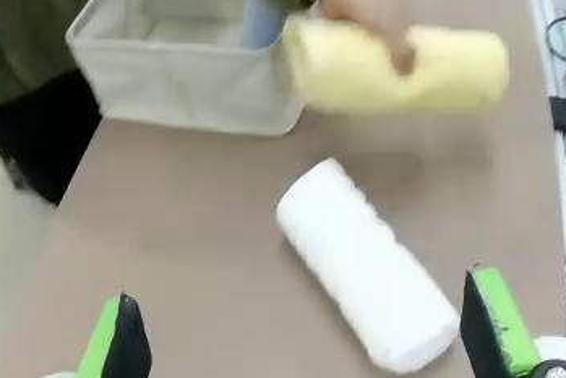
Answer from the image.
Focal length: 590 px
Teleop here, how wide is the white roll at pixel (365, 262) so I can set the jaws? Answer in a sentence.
I'd estimate 8.2 cm.
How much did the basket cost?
Can't tell from the photo.
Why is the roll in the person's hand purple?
It isn't purple; it's pale yellow.
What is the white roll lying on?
The white roll is lying on the brownish table.
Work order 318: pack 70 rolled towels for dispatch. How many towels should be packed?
70 rolled towels
